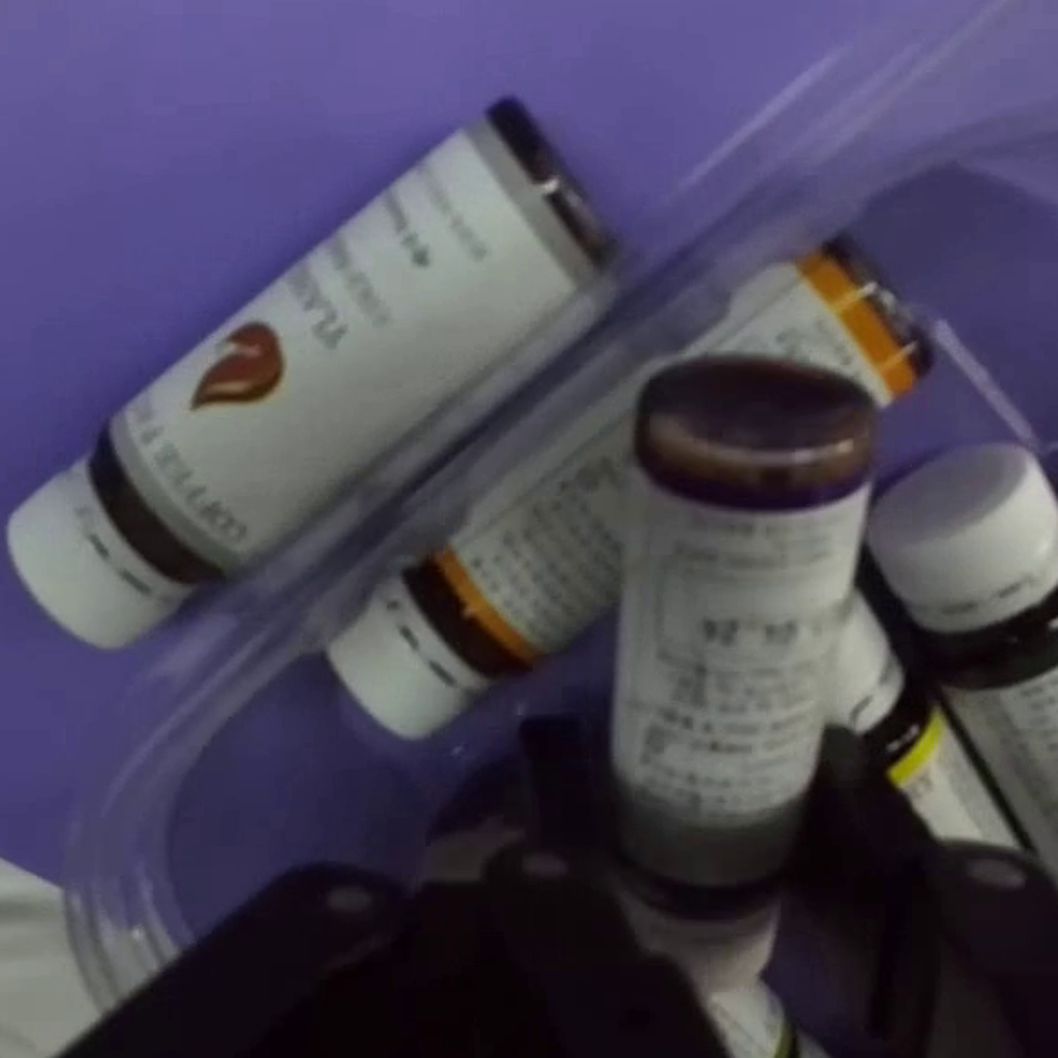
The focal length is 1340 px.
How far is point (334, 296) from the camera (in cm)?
14.2
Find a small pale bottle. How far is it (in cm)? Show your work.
Pixel: (745, 637)
Edge pixels: (617, 664), (824, 683)
Apparent size = sqrt((824 - 617)**2 + (683 - 664)**2) = 208 px
True size ~ 2.2 cm
Depth = focal length * true size / apparent size = 1340 * 2.2 / 208 = 14.2 cm
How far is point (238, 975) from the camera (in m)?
0.11
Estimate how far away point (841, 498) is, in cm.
12.9
